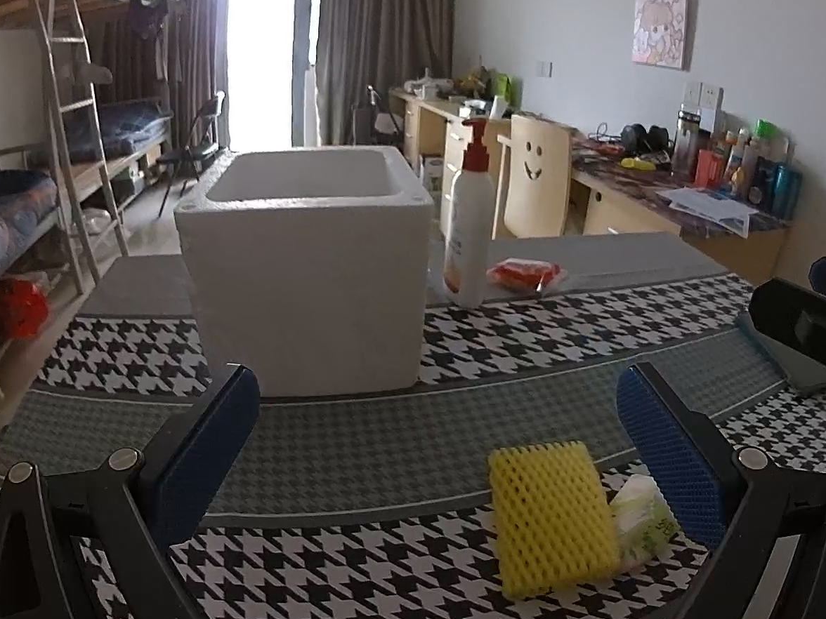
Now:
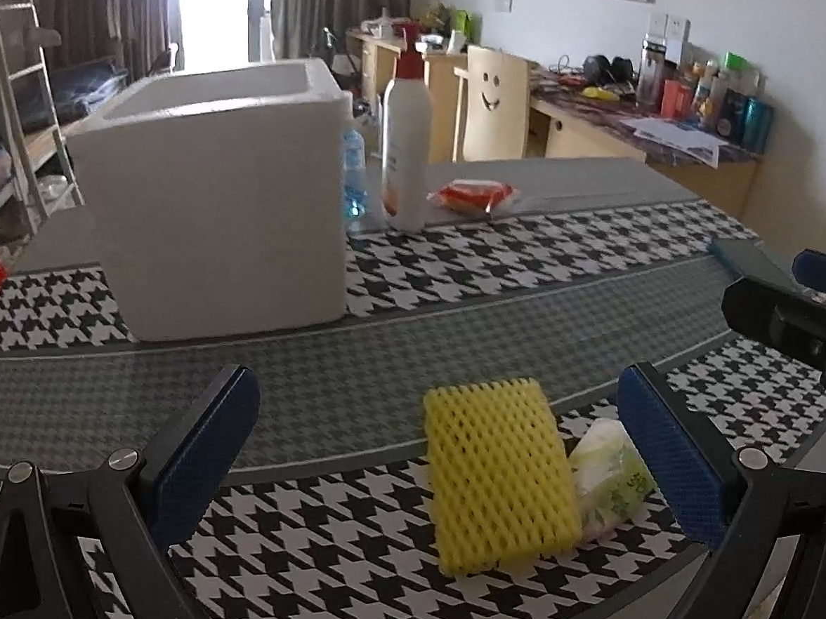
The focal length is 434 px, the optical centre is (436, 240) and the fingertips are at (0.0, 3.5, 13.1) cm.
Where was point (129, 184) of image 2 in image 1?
[232, 261]
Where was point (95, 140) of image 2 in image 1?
[201, 220]
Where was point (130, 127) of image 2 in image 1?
[237, 212]
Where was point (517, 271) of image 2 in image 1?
[564, 346]
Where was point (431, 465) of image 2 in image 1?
[495, 511]
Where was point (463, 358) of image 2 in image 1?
[520, 423]
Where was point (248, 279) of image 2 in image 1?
[335, 350]
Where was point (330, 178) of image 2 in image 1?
[416, 269]
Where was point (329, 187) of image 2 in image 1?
[414, 277]
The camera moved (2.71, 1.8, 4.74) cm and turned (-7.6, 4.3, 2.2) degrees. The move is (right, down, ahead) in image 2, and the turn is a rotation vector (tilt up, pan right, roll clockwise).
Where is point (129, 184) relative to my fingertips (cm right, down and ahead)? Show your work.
Match in image 1: (232, 261)
Lens distortion: too large to triangulate
Depth: about 20.1 cm
Right of the camera: about -17.5 cm
Down from the camera: about -3.2 cm
From the fingertips = (right, down, depth) - fingertips = (-17.5, -3.2, 20.1) - (0.0, 3.5, 13.1) = (-17.5, -6.7, 7.0) cm
Would the fingertips close on that exact spot? no
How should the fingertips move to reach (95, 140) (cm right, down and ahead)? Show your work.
Match in image 1: (201, 220)
Lens distortion: too large to triangulate
Depth: about 18.0 cm
Right of the camera: about -18.8 cm
Down from the camera: about -5.5 cm
From the fingertips = (right, down, depth) - fingertips = (-18.8, -5.5, 18.0) - (0.0, 3.5, 13.1) = (-18.8, -9.0, 4.9) cm
Would the fingertips close on that exact spot? no
